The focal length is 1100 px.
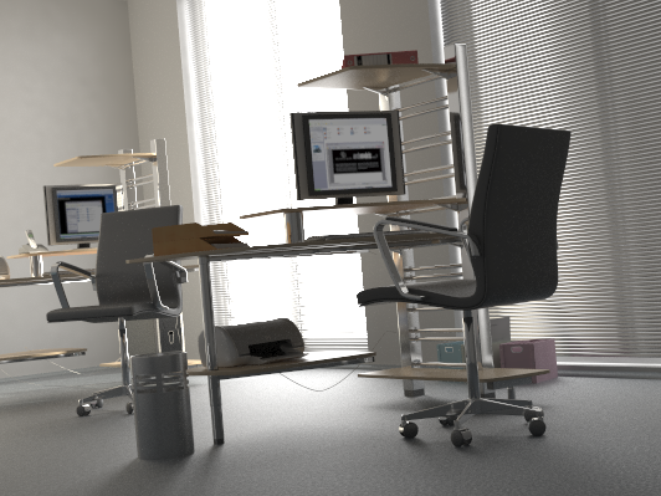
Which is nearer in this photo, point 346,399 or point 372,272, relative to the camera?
point 346,399

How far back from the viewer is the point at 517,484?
2.97m

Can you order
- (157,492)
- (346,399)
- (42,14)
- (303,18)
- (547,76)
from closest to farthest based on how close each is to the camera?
(157,492) < (346,399) < (547,76) < (303,18) < (42,14)

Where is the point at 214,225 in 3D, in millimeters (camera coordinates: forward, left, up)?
(4458, 471, 90)

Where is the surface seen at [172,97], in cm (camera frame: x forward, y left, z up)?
(861, 124, 117)

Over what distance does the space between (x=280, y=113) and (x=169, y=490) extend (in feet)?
15.5

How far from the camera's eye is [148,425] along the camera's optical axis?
3912mm

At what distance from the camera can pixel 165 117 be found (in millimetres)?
8703

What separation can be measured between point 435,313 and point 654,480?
3437 mm

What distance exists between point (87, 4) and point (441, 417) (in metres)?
5.91

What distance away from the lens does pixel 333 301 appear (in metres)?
7.18

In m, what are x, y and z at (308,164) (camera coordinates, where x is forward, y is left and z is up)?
(4.71, 0.09, 0.35)

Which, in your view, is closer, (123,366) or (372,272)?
(123,366)

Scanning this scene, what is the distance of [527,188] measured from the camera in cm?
377

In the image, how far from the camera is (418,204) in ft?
15.5

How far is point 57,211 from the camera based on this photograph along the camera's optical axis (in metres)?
6.92

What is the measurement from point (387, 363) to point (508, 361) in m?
1.39

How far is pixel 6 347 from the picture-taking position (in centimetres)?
830

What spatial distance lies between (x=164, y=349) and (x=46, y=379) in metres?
1.82

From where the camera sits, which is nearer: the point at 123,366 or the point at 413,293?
the point at 413,293

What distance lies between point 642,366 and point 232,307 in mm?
3899

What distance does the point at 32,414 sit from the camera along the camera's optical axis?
578 centimetres

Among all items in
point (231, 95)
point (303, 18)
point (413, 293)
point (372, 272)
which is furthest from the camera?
point (231, 95)
